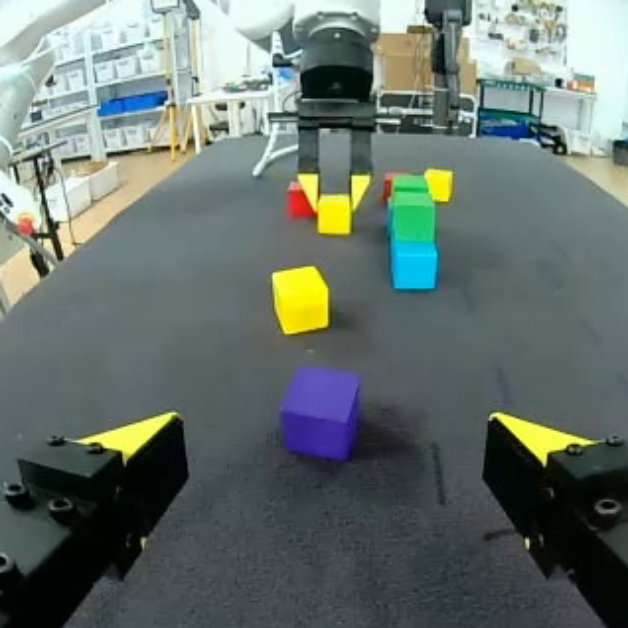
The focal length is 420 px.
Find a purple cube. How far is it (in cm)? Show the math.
Pixel: (322, 409)
Opposite edges: (281, 410), (357, 417)
Span in pixels = sqrt((357 - 281)^2 + (417 - 410)^2) = 76 px
Physical span ≈ 3.3 cm
Distance = focal length * physical span / span in pixels = 420 * 3.3 / 76 = 18.2 cm
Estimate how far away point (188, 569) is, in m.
0.125
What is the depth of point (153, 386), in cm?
21.8
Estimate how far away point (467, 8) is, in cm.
227.7
